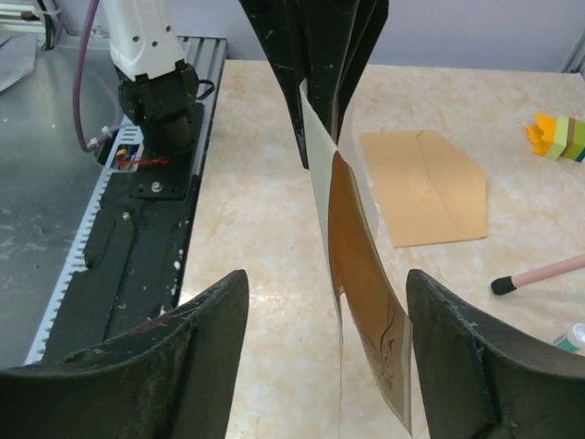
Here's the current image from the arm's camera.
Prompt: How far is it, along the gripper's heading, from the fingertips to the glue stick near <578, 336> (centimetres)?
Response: 7.9 cm.

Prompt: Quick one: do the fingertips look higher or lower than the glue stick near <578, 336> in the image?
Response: Higher.

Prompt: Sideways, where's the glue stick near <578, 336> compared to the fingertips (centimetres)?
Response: Right by 23.1 cm.

